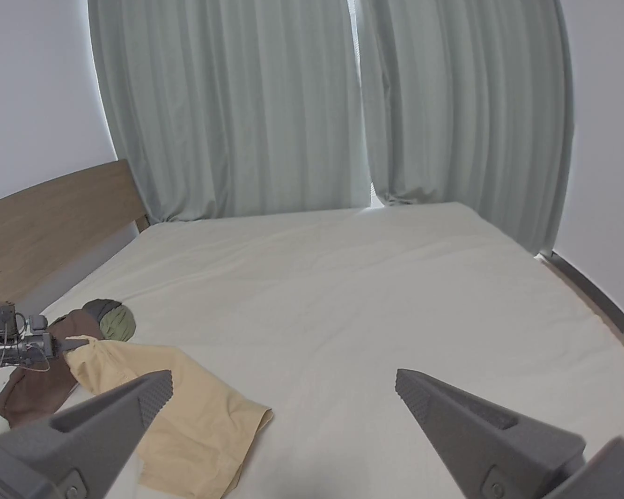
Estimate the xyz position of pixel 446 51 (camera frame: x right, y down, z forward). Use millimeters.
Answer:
(703, -981, 937)

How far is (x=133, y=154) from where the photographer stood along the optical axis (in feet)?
3.971

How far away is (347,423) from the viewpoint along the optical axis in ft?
1.171

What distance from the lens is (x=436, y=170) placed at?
1.242 m

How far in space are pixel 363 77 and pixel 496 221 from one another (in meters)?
1.126

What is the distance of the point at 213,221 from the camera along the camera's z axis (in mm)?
1372

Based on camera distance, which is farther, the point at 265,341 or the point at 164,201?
the point at 164,201

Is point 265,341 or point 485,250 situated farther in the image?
point 485,250

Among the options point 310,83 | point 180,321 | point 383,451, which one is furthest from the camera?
point 310,83

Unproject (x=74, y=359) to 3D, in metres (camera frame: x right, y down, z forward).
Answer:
(-0.463, 0.221, 0.315)

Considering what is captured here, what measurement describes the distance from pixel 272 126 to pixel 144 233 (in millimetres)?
994

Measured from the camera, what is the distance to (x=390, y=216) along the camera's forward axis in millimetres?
1187

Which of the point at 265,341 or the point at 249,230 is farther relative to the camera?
the point at 249,230

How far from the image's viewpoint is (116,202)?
1.135m

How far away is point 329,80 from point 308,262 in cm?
91.0

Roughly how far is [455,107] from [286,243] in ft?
3.775

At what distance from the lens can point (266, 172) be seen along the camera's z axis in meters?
1.312

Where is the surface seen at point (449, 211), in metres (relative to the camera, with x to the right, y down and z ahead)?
(0.731, -0.200, 1.201)

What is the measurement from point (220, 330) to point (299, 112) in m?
1.091

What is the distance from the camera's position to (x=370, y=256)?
2.810 ft

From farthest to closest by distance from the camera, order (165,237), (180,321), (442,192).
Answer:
(442,192) → (165,237) → (180,321)

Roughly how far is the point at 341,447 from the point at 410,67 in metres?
1.428

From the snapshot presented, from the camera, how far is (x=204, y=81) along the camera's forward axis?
1.047m
